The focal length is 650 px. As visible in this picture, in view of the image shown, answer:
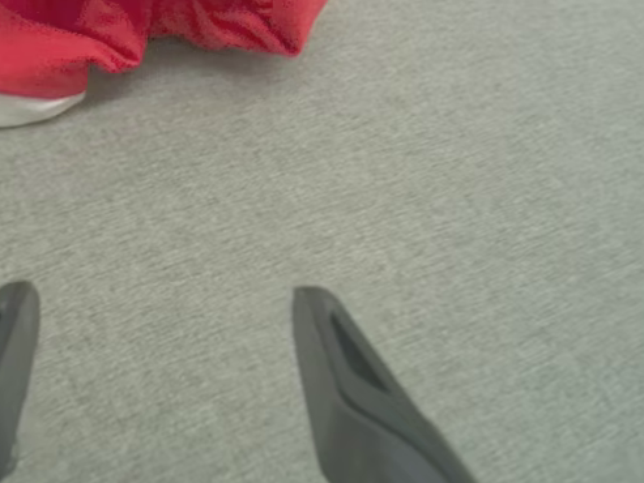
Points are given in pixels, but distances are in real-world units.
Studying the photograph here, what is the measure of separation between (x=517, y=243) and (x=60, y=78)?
0.482ft

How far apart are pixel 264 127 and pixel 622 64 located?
0.171 metres

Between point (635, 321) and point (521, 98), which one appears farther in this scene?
point (521, 98)

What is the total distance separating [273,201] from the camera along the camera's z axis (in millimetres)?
194

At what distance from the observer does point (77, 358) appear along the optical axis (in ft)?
0.480

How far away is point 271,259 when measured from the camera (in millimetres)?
181

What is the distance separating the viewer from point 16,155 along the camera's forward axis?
176 millimetres

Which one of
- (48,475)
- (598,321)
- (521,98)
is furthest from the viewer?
(521,98)

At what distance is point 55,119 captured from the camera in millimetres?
189

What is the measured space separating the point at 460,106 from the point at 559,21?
9.5 cm

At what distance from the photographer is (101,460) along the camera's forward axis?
0.448 ft

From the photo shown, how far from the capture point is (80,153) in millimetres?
183

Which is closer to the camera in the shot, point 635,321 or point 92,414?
point 92,414

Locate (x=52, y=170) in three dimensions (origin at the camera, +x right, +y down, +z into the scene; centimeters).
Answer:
(-7.8, -2.1, 17.7)

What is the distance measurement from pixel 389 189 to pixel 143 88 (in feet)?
0.281

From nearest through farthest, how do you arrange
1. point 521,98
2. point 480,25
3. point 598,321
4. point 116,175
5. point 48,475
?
point 48,475 → point 116,175 → point 598,321 → point 521,98 → point 480,25

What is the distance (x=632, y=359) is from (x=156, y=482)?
145 mm

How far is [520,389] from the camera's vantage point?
0.189 meters

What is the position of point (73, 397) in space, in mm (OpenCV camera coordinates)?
(-57, 37, 141)

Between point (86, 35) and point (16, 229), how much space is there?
6.4cm

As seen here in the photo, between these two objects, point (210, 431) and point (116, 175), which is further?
point (116, 175)

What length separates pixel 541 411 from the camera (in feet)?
0.621

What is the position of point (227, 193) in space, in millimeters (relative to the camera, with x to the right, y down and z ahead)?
(-28, -14, 191)
